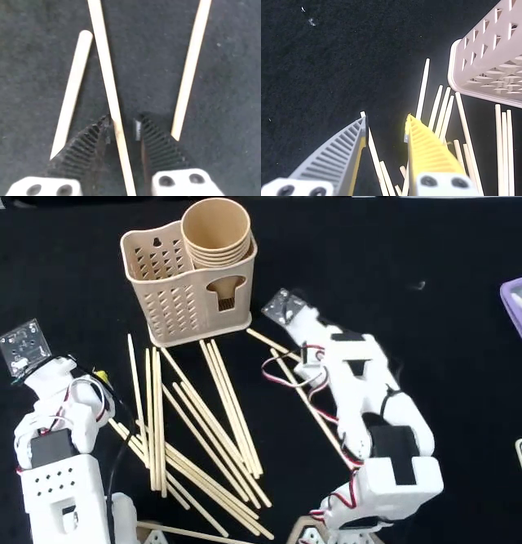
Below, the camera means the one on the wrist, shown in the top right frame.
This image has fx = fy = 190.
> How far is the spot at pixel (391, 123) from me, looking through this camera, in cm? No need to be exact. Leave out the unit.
21
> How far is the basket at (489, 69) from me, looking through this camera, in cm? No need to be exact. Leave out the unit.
16
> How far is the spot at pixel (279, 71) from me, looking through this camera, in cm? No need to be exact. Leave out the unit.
21
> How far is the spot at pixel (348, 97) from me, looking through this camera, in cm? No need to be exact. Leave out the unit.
21
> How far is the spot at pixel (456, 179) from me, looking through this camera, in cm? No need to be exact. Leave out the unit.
7
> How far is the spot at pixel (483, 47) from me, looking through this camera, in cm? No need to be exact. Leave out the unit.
17
